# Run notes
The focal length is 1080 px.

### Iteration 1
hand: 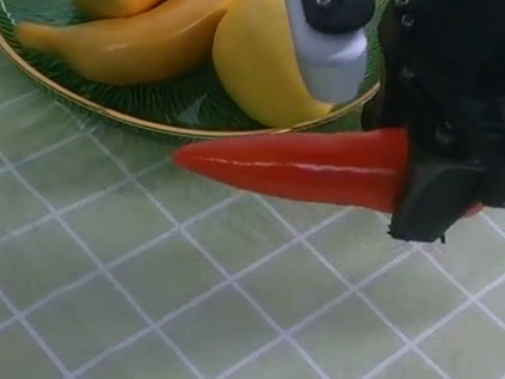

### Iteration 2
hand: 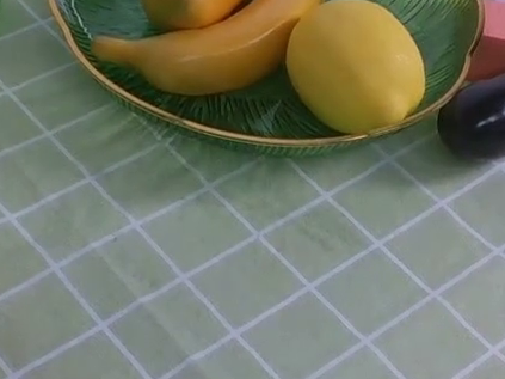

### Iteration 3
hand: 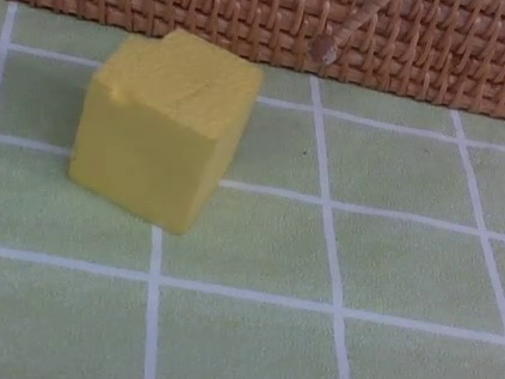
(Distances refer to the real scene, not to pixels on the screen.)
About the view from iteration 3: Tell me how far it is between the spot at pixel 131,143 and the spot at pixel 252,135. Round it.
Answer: 0.06 m
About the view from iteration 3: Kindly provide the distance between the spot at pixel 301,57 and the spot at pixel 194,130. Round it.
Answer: 0.08 m
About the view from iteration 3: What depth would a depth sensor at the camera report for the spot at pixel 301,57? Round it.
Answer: 0.33 m
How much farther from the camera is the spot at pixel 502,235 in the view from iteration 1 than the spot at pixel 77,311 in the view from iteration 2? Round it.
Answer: 0.10 m
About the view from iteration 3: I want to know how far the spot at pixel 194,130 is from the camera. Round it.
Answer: 0.25 m
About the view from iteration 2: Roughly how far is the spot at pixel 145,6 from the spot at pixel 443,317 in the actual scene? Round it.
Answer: 0.24 m
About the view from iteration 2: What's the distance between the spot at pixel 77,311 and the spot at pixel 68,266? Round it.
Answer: 0.03 m
